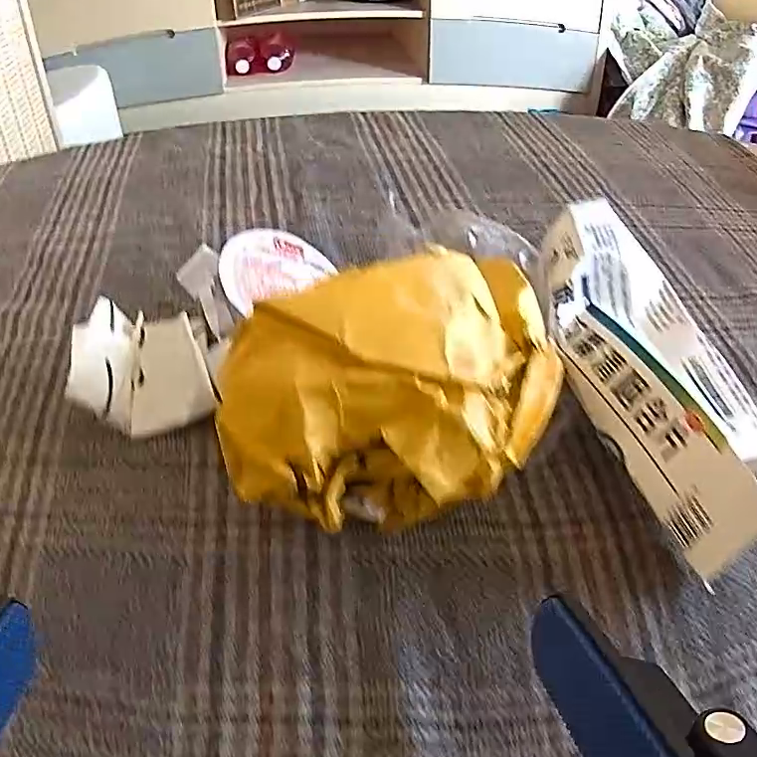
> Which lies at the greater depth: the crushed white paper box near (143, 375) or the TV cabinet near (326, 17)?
TV cabinet
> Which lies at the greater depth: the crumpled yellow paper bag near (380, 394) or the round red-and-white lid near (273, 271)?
round red-and-white lid
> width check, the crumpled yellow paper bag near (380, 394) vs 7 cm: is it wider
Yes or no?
Yes.
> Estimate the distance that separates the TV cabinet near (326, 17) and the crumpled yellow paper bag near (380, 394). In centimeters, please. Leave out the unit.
145.9
